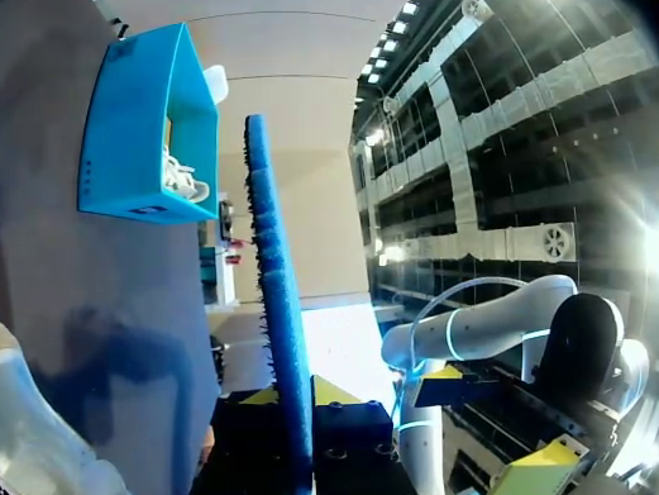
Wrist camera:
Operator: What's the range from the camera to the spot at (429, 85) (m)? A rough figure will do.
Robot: 4.5m
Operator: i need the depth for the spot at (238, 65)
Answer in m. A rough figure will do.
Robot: 1.8m
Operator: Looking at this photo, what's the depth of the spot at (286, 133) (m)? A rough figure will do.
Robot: 2.5m
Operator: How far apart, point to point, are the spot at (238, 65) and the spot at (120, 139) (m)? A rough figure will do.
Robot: 2.1m
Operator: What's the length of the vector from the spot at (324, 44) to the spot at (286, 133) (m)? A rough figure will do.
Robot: 1.0m
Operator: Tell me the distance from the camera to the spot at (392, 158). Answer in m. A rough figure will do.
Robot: 6.2m
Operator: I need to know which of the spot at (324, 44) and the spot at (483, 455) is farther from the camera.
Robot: the spot at (483, 455)
